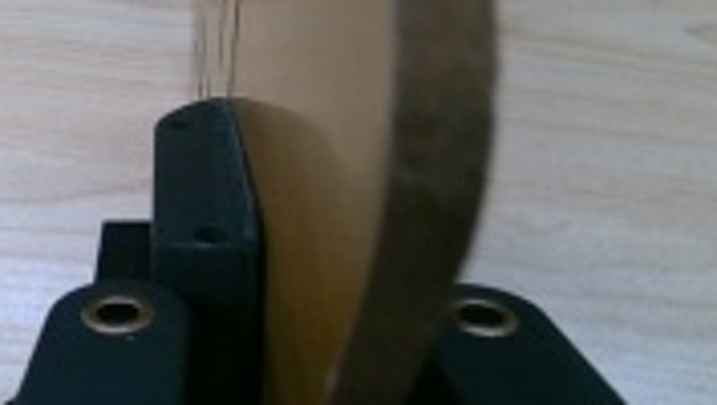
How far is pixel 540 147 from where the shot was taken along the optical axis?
21.8 centimetres

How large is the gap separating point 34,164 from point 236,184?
13.0cm

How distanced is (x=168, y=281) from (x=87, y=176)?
0.433 feet

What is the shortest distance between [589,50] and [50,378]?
19.4 centimetres

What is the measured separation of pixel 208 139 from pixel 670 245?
0.125 m

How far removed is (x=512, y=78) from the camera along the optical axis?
0.228 m

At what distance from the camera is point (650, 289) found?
0.200 m

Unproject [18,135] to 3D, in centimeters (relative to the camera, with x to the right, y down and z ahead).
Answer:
(-8.6, -1.7, 21.2)

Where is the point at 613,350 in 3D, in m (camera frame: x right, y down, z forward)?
(0.049, 0.029, 0.193)

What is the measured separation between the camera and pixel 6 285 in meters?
0.190

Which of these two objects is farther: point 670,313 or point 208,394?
point 670,313

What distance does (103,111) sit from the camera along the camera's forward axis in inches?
8.57

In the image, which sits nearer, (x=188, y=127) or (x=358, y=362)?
(x=358, y=362)

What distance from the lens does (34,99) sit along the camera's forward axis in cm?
21.9

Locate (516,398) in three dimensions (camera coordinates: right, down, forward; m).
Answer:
(0.011, 0.014, 0.070)

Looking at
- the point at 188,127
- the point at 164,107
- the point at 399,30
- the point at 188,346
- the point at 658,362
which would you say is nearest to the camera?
the point at 399,30

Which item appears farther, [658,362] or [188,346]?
[658,362]

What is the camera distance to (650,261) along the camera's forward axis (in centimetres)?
20.4

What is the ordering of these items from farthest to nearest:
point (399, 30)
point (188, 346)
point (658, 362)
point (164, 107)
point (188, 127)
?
point (164, 107), point (658, 362), point (188, 127), point (188, 346), point (399, 30)

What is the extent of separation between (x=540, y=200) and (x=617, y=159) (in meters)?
0.022

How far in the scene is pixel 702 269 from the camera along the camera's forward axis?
0.668 ft

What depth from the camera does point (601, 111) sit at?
22.4 centimetres

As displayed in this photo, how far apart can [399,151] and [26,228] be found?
172 mm
